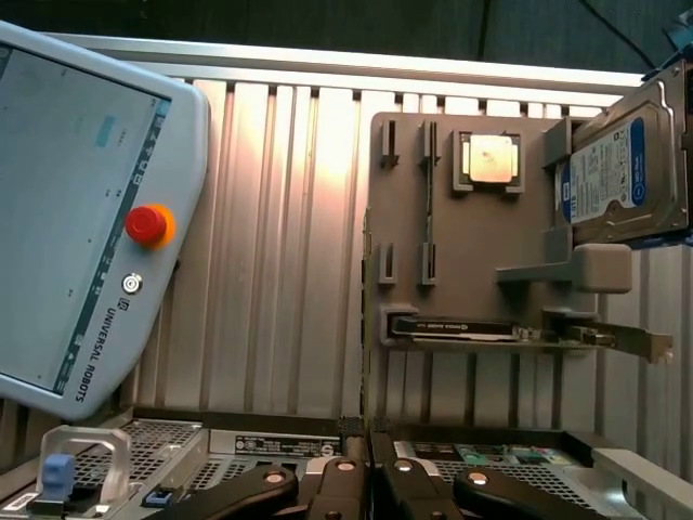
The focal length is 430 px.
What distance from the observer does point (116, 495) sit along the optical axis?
236mm

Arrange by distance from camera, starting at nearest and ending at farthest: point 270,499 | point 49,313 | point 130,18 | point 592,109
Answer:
1. point 270,499
2. point 49,313
3. point 592,109
4. point 130,18

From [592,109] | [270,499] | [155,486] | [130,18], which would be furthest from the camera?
[130,18]

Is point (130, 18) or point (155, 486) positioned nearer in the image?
point (155, 486)

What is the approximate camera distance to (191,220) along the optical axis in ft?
1.27

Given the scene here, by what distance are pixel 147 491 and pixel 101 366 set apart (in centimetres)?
13.9

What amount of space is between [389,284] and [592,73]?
28.9 centimetres

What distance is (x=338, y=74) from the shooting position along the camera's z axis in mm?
408

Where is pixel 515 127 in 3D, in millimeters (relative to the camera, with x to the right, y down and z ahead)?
(158, -128, 393)

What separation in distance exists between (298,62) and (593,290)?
320 mm

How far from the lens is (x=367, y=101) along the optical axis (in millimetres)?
400

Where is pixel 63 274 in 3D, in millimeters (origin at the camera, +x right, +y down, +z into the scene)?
(-237, 8, 354)

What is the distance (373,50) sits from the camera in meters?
1.27

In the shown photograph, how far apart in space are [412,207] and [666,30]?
149.0 cm

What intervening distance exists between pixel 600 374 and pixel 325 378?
0.829 feet

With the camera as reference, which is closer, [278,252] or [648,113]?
[648,113]

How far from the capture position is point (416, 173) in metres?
0.39

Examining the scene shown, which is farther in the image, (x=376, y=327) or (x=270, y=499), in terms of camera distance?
(x=376, y=327)

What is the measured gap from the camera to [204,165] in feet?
1.17

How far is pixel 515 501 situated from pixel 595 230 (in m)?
0.29

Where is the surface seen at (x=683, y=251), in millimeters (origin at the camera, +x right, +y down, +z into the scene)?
(318, -12, 397)

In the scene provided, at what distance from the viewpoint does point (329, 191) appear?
393 mm

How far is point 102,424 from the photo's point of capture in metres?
0.34
